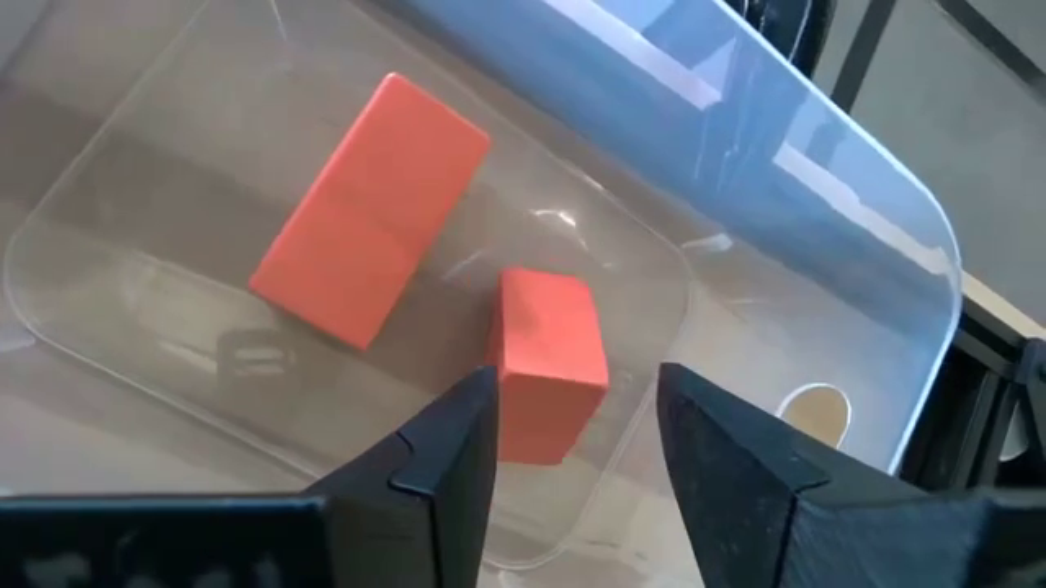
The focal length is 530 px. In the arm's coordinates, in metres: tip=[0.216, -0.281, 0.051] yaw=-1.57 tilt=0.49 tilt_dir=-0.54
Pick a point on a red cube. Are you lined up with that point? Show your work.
Red cube: pixel (548, 363)
Where the gripper would land: (547, 374)
Gap right in the picture: about 0.001 m
Gap up in the picture: about 0.003 m
Picture right, in the arm's axes = (cos(yaw), sin(yaw)) = (cos(-1.57), sin(-1.57)) = (0.001, -1.000)
Picture up, in the arm's axes = (-sin(yaw), cos(yaw)) = (1.000, 0.001)
Move = gap right * picture right + gap up * picture up = 0.001 * (0.001, -1.000) + 0.003 * (1.000, 0.001) = (0.003, -0.001) m
Goal = tip + move = (0.216, -0.281) + (0.003, -0.001) = (0.219, -0.282) m
Distance to move = sqrt(0.003^2 + (-0.001)^2) = 0.003 m
Lined up (within 0.02 m)? 0.003 < 0.02, so yes
